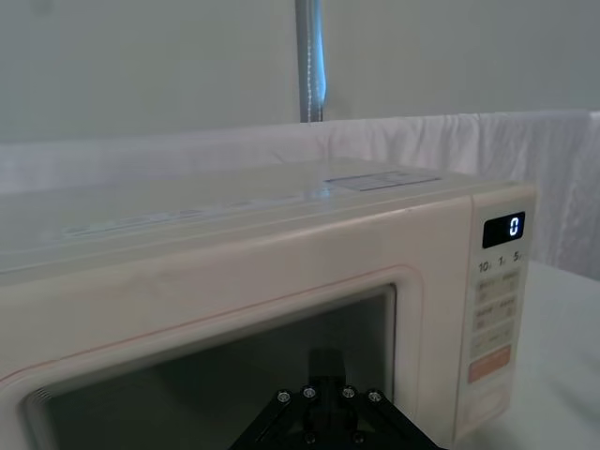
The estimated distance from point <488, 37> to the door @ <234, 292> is 113.2cm.
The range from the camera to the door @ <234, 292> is 20.4cm.
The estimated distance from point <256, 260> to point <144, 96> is 62.0cm.
